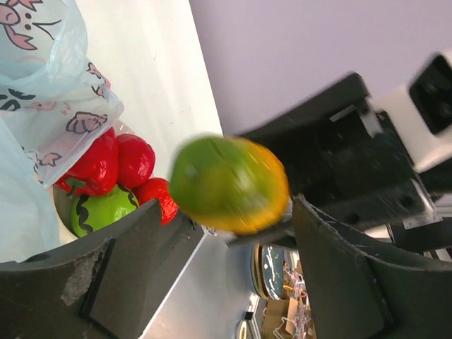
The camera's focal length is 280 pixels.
Keeping the gripper fixed, to line up with it the green fruit at pixel (93, 213) would have to be pushed in this view to the right.
To place the plastic bag at pixel (58, 104) at the red fruit at pixel (137, 155), the robot would have to move it horizontally to the right in the image.
The plastic bag at pixel (58, 104) is the target; the vertical direction the green fruit at pixel (93, 213) needs to travel in the image is up.
The vertical direction in the picture that takes the green fruit at pixel (93, 213) to the red fruit at pixel (137, 155) is up.
